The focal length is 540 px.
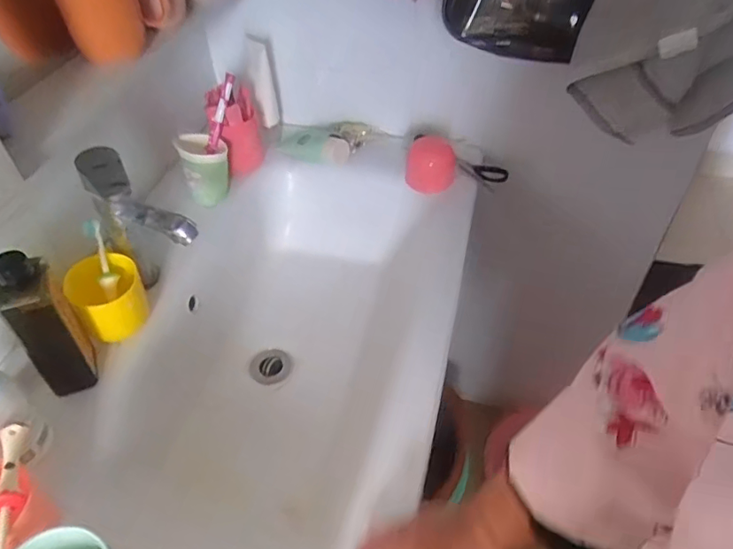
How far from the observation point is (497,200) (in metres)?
0.898

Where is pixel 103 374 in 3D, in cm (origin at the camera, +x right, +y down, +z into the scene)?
(-30.2, 11.4, 61.9)

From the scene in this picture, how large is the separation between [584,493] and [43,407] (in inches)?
21.12

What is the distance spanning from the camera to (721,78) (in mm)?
635

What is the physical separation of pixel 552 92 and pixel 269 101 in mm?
467

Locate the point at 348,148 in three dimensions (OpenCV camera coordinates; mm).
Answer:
(-30, -210, 897)

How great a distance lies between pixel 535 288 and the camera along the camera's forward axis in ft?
3.652

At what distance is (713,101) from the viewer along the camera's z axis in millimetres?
677

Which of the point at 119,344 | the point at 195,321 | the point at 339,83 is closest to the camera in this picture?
the point at 119,344

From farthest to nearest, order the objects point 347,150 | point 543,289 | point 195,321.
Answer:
point 543,289 → point 347,150 → point 195,321

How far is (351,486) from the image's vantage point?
0.696m

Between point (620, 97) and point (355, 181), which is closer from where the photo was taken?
point (620, 97)

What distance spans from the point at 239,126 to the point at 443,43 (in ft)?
1.155

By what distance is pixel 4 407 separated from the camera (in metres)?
0.480

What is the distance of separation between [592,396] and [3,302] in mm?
505

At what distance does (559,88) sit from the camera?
0.681 metres

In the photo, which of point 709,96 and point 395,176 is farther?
point 395,176

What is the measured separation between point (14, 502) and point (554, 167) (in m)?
0.780

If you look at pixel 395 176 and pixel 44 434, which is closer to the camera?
pixel 44 434

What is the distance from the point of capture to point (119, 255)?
0.643 m

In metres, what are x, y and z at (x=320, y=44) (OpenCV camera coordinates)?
(-0.077, -0.382, 0.898)

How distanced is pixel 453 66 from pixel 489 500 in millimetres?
738

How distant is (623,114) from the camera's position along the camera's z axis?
0.660 m
